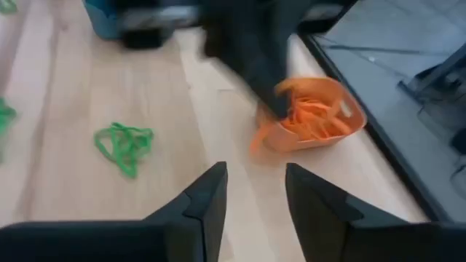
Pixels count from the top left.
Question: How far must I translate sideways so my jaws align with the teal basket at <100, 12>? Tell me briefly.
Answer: Roughly 214 mm left.

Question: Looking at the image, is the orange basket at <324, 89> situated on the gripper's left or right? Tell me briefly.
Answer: Right for the orange basket at <324, 89>.

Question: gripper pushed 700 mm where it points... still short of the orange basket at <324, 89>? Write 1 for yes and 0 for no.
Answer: 0

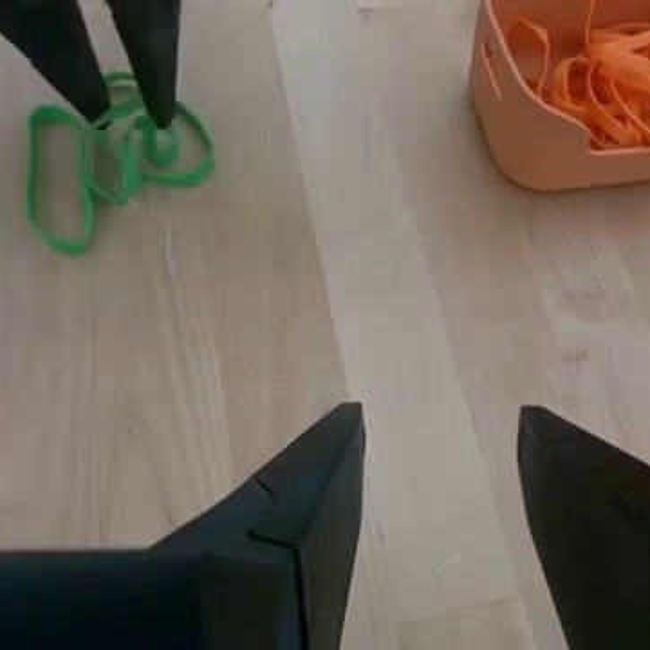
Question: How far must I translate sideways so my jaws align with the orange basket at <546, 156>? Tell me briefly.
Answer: Roughly 55 mm right.

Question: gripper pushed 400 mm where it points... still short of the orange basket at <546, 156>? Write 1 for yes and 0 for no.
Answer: 0

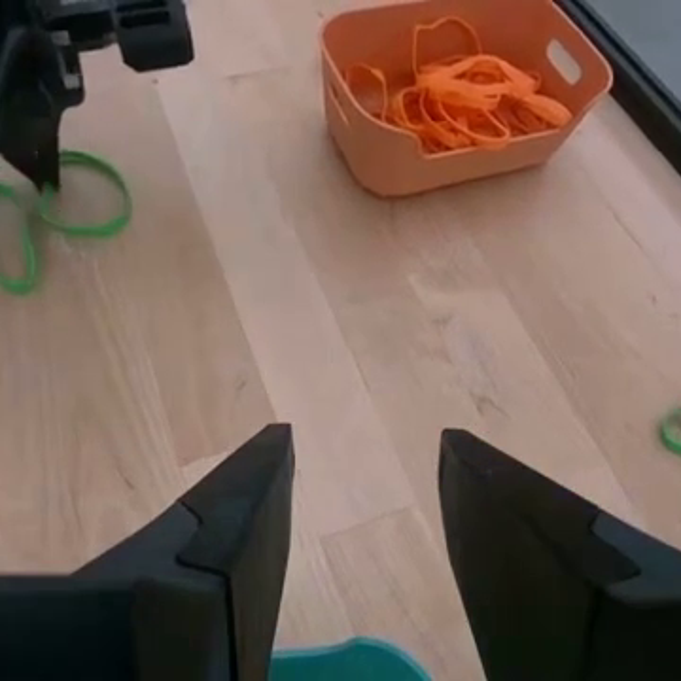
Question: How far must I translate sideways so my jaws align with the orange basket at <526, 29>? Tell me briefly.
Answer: Roughly 121 mm right.

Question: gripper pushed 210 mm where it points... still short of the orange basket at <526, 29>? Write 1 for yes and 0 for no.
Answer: 1

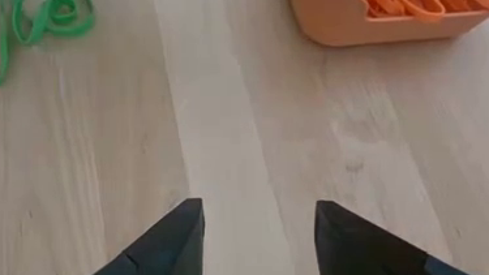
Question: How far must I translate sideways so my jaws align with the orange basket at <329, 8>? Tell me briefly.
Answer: Roughly 51 mm right.

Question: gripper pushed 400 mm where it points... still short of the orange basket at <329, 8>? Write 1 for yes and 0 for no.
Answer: 0

